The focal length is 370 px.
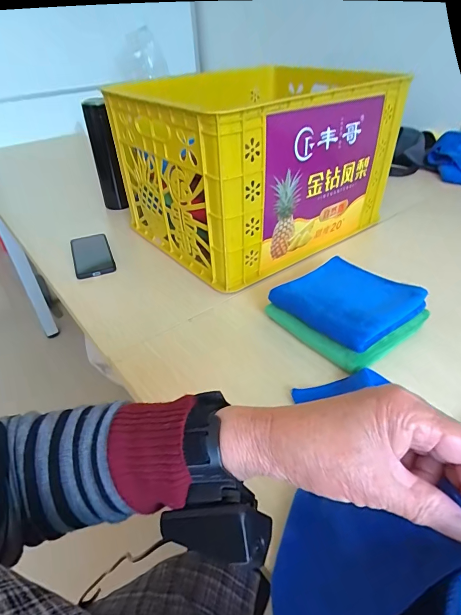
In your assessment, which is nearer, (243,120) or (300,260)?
(243,120)

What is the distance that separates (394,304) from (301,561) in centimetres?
35.1

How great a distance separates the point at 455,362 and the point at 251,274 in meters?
0.346

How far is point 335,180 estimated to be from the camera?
696 millimetres

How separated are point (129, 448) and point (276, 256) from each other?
517 millimetres

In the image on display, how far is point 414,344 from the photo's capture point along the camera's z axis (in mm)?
534

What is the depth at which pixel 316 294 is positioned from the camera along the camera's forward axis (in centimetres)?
55.5

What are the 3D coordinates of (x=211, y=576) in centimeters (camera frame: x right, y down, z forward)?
(-2.5, 36.7, 50.9)

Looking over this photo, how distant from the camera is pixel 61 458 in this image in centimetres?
25.2

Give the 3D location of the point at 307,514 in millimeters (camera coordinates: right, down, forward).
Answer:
(66, 177, 317)

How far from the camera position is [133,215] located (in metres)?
0.962

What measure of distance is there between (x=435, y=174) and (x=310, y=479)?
1249mm

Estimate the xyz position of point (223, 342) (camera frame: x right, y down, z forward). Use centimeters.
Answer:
(-1.1, 5.5, 59.0)

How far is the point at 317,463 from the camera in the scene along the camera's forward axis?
0.643 ft

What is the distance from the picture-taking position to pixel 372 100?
2.205ft

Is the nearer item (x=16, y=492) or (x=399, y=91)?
(x=16, y=492)

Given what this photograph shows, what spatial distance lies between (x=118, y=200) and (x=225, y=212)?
2.629 ft

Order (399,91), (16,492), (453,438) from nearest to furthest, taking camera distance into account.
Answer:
(453,438) < (16,492) < (399,91)

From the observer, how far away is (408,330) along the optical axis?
529 millimetres

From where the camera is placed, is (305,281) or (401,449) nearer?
(401,449)

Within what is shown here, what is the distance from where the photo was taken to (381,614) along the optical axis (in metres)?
0.226

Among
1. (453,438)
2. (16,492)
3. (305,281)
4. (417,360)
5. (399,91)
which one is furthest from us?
(399,91)

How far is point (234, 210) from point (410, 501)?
46.7 cm
